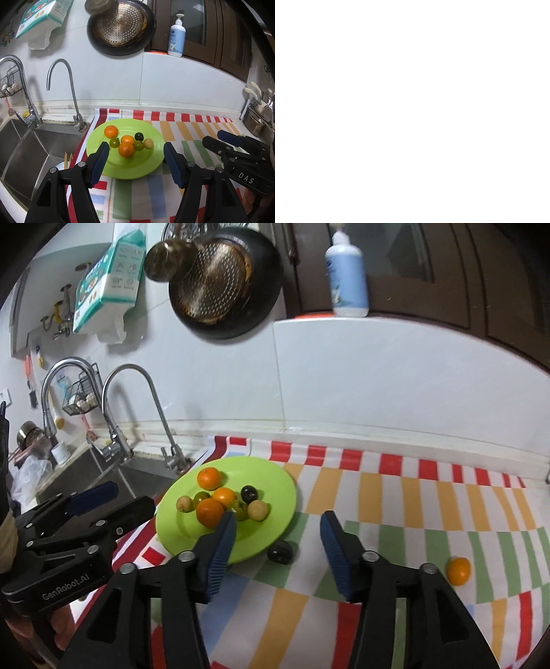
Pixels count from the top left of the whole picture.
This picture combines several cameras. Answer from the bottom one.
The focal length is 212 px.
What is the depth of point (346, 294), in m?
0.236
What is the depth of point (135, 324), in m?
0.355
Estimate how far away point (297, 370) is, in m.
0.332
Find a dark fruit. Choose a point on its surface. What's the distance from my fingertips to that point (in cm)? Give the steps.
Where the fingertips would meet: at (280, 517), depth ≈ 12.9 cm
Dark fruit: at (280, 552), depth ≈ 21.9 cm
Forward = object depth − fingertip depth = 21.9 − 12.9 = 9.0 cm
Right of the fingertips ≈ 0.1 cm
Down from the fingertips ≈ 6.6 cm
Distance = √(forward² + right² + down²) = √(9.0² + 0.1² + 6.6²) = 11.2 cm
